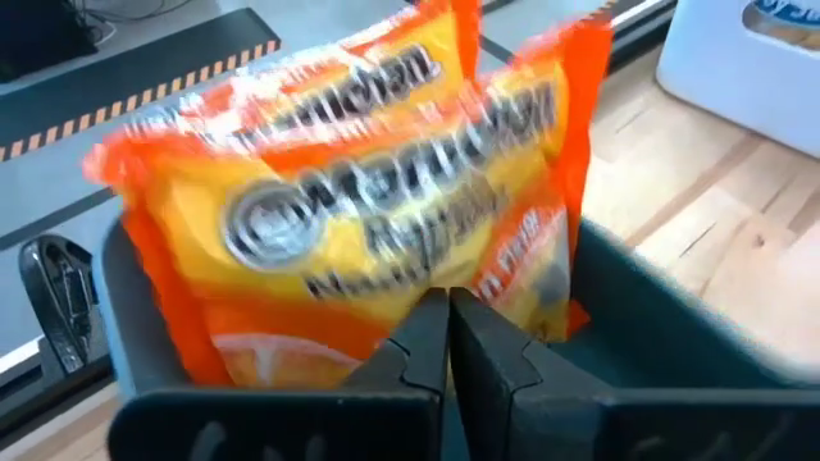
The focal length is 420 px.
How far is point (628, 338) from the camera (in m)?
0.153
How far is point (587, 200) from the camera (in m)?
0.218
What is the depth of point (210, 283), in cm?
8.9
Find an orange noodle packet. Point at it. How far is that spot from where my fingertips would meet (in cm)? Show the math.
Where the fingertips would meet: pixel (451, 306), depth ≈ 11.0 cm
Orange noodle packet: pixel (297, 236), depth ≈ 9.0 cm
Forward = object depth - fingertip depth = 9.0 - 11.0 = -2.0 cm
Right of the fingertips ≈ -3.5 cm
Down from the fingertips ≈ -1.9 cm
Distance = √(forward² + right² + down²) = √((-2.0)² + (-3.5)² + (-1.9)²) = 4.5 cm
